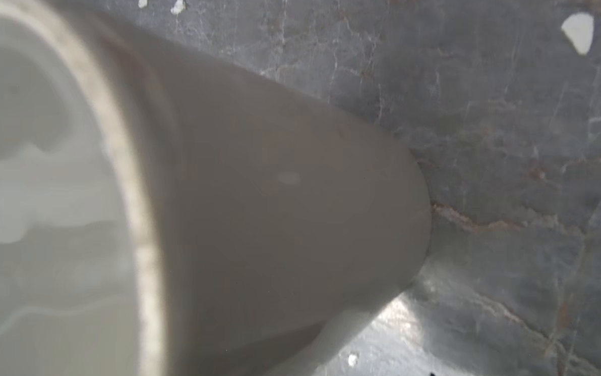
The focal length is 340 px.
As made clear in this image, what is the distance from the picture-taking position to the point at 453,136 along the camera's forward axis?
0.409ft

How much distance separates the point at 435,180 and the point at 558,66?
0.054 meters

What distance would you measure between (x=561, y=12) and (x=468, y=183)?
0.198 ft

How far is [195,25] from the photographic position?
19.8 cm

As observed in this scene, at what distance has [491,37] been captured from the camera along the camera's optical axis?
118 millimetres

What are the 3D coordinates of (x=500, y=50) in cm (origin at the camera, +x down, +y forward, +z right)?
(-4.6, 11.6, 7.2)

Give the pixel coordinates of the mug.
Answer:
(251, 210)

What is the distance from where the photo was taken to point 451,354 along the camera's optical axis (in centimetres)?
12.4

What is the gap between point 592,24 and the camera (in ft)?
0.331

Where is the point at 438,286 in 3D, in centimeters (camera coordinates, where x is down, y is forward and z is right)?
(3.7, 12.7, 5.5)

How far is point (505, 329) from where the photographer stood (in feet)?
0.372

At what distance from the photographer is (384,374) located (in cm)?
14.0

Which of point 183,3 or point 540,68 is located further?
point 183,3

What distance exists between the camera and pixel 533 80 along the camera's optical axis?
0.110 meters

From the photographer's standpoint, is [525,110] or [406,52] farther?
[406,52]

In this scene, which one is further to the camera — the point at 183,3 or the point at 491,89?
the point at 183,3

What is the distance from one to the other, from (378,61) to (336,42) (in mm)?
22
